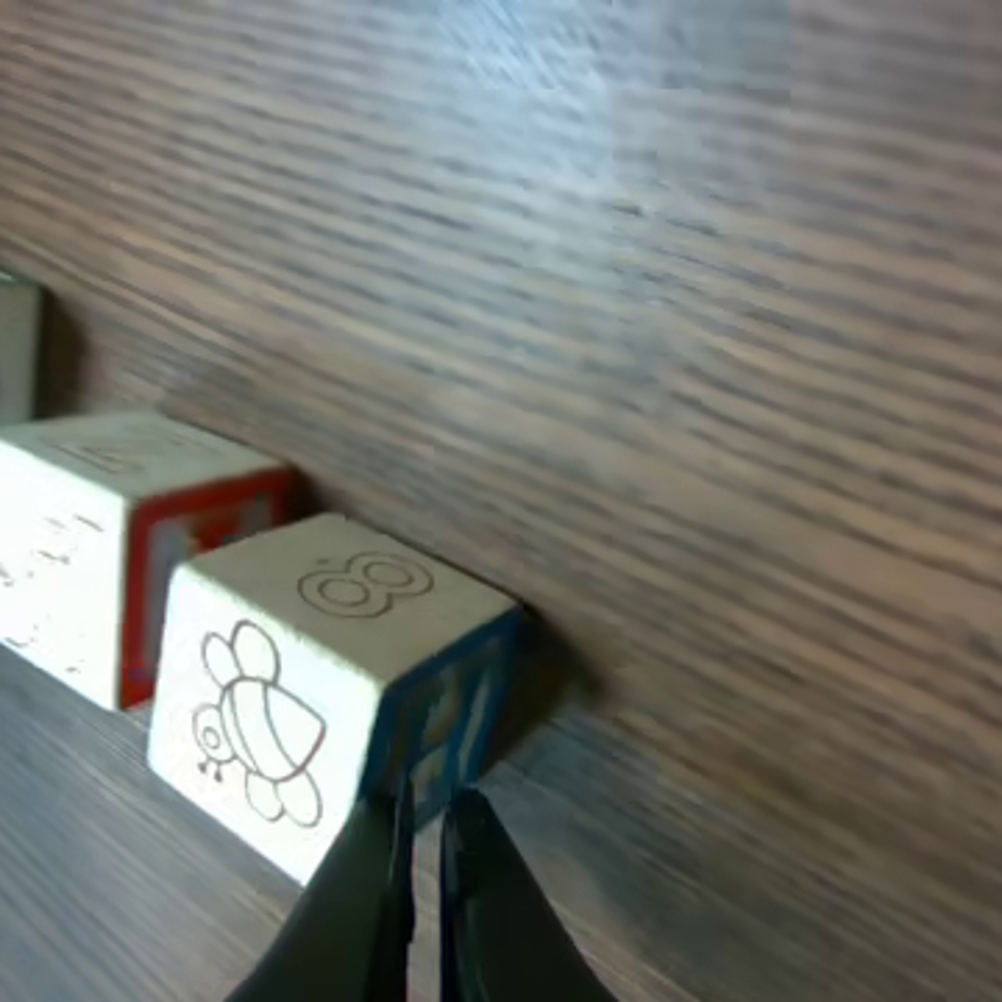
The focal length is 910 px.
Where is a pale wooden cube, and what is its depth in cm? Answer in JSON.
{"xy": [338, 644], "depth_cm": 9.1}
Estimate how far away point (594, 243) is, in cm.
9.8
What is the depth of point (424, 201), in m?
0.11
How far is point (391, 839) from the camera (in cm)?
7.9
